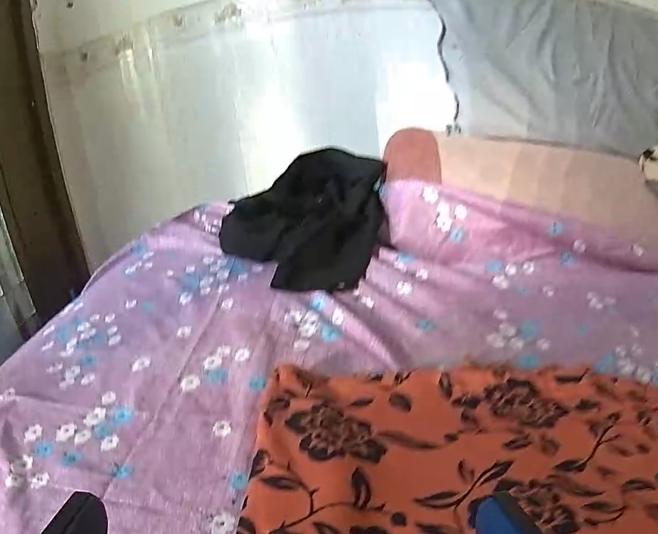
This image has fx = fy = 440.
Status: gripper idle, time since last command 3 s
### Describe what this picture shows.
A bed with a purple flowered sheet holds a crumpled black cloth and an orange cloth with dark flowers, with a shiny pale wall behind and two dark gripper tips at the bottom edge.

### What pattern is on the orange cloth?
Dark flowers and leaves

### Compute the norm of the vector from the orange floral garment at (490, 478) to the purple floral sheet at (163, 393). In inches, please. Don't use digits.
thirteen inches

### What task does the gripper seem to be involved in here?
It seems to be handling or tidying cloth items on a bed.

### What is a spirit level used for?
It is used to check whether a surface is perfectly horizontal or vertical.

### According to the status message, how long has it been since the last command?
3 s

